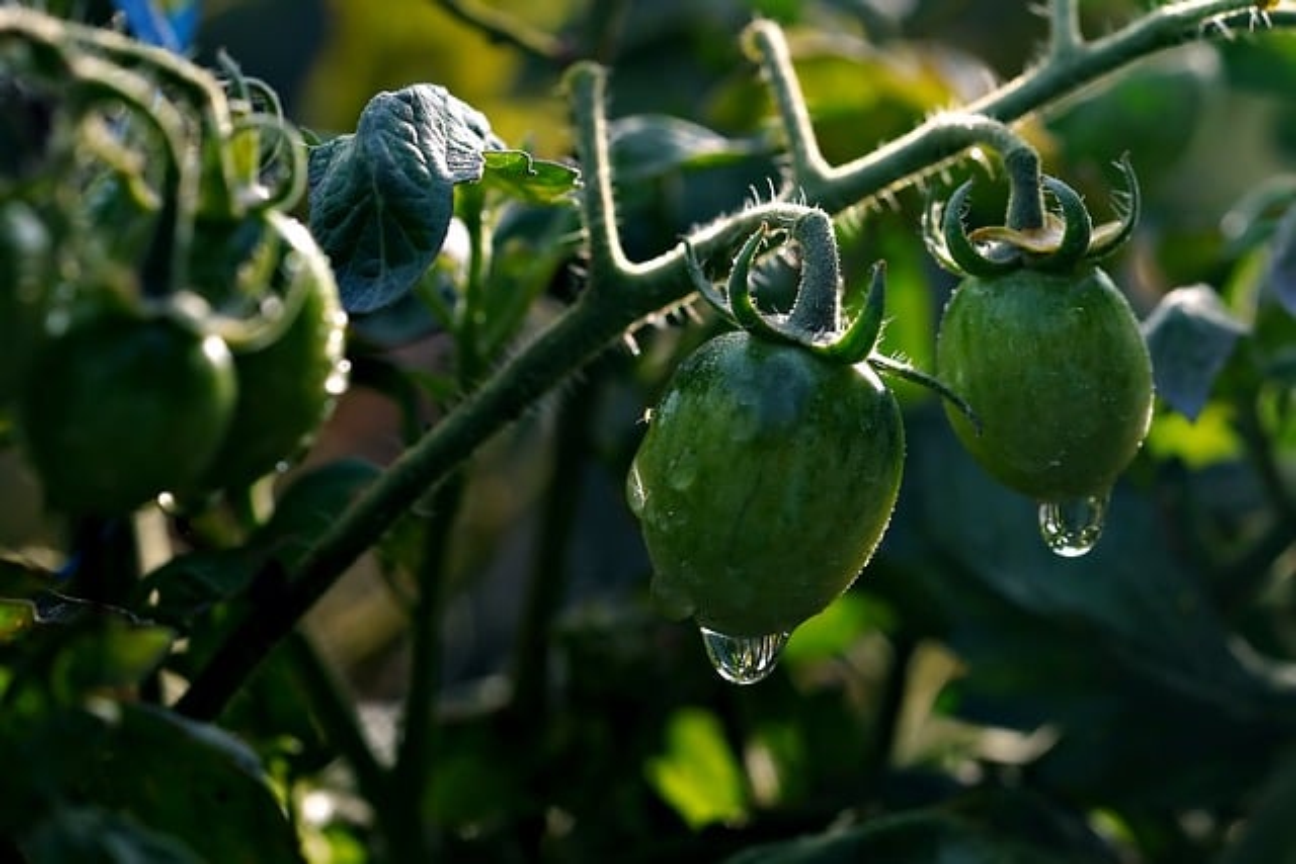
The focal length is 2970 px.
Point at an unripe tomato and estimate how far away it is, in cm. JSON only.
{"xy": [766, 482], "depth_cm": 36.7}
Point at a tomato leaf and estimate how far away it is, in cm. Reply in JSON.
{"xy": [393, 189], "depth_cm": 38.2}
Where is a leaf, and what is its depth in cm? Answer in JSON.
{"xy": [266, 545], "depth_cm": 41.9}
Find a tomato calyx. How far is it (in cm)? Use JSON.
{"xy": [813, 304], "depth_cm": 37.7}
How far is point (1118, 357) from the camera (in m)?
0.393
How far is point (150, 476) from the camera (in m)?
0.320
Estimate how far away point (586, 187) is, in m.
0.408
